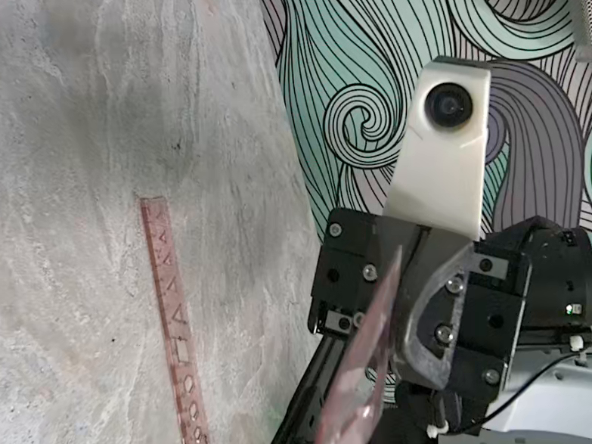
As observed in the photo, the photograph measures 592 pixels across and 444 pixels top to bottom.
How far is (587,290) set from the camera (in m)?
0.296

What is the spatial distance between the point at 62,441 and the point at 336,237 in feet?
0.579

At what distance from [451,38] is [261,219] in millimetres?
337

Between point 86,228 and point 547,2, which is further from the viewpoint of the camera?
point 547,2

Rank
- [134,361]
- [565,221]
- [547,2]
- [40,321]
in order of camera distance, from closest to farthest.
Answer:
[40,321], [134,361], [547,2], [565,221]

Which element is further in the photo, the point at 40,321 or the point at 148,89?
the point at 148,89

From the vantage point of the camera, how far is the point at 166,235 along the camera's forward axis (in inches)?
15.15

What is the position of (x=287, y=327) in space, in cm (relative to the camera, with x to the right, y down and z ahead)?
(-0.9, 10.5, 56.0)

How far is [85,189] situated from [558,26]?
570 mm

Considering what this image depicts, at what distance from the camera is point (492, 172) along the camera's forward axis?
2.223 feet

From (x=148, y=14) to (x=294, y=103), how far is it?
33.6 cm

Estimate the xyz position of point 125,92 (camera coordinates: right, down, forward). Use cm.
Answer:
(-12.3, -8.8, 36.7)

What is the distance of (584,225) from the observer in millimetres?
661

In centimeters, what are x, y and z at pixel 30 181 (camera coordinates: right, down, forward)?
(-14.6, -2.1, 28.3)

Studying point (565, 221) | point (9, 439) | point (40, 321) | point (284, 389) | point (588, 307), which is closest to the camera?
point (9, 439)

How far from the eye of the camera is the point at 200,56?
47.6cm

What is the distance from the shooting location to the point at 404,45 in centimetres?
65.9

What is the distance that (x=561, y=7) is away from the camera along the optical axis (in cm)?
59.5

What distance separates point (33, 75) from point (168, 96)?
5.21 inches

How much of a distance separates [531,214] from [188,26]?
0.495 metres

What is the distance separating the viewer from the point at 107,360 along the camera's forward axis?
31.6 cm

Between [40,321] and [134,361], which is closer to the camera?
[40,321]

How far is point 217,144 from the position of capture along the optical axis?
481 mm
